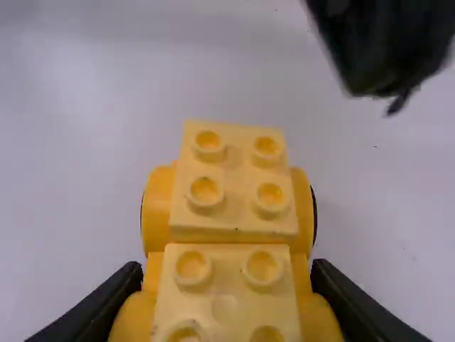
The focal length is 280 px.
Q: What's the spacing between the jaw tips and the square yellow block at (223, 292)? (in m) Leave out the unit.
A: 0.033
